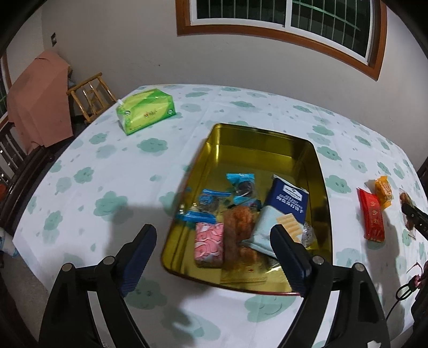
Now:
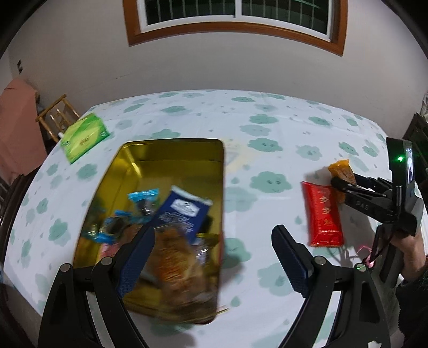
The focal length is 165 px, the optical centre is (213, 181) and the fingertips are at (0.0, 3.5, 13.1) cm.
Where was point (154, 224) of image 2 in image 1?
[274, 203]
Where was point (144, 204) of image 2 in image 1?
[248, 185]
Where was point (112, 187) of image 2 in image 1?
[202, 165]
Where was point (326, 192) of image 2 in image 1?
[373, 198]
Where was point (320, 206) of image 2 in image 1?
[371, 208]
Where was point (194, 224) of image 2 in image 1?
[302, 206]
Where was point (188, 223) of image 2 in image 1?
[298, 205]
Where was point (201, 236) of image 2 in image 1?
[307, 217]
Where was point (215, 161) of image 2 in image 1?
[294, 159]
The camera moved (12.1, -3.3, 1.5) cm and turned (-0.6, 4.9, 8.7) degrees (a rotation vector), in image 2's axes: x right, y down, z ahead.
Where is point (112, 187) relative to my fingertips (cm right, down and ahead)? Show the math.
In image 1: (202, 165)
Lens distortion: too large to triangulate
Depth by eye ≈ 22.7 cm
Right of the camera ≈ -16.1 cm
Down from the camera ≈ 0.9 cm
Offset = (right, down, depth) - fingertips = (-16.1, 0.9, 22.7) - (0.0, 3.5, 13.1) = (-16.1, -2.6, 9.6) cm
Between the fingers? no
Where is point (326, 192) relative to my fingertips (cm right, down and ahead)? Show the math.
In image 1: (373, 198)
Lens distortion: too large to triangulate
Depth by eye ≈ 22.0 cm
Right of the camera ≈ 18.2 cm
Down from the camera ≈ 1.7 cm
Offset = (right, down, depth) - fingertips = (18.2, 1.7, 22.0) - (0.0, 3.5, 13.1) = (18.2, -1.8, 8.9) cm
Between the fingers? no
